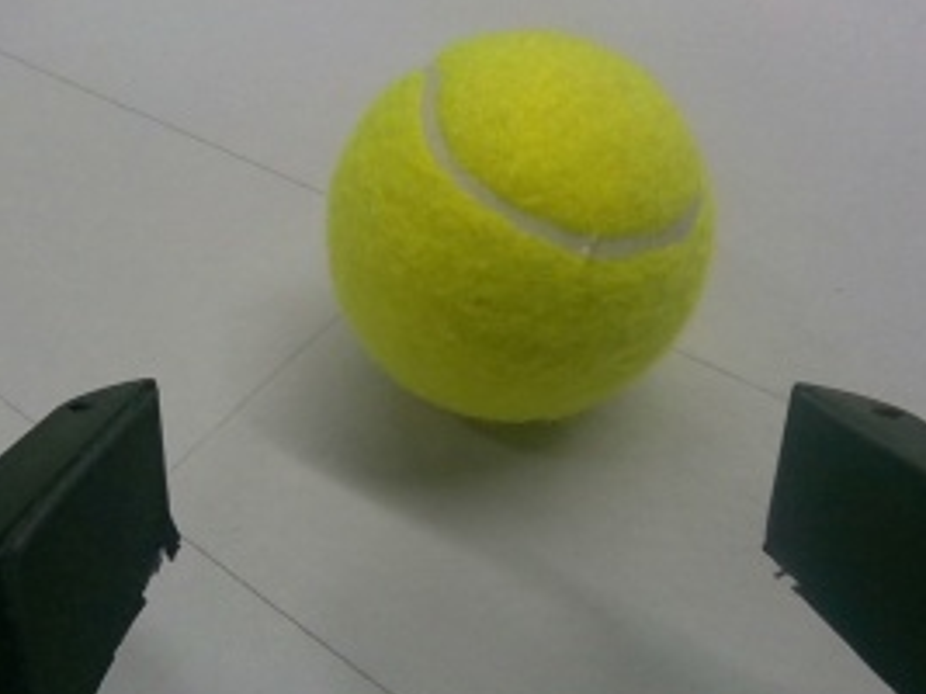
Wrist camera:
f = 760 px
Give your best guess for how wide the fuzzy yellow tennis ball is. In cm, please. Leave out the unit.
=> 5.9
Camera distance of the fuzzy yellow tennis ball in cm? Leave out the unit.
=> 10.5
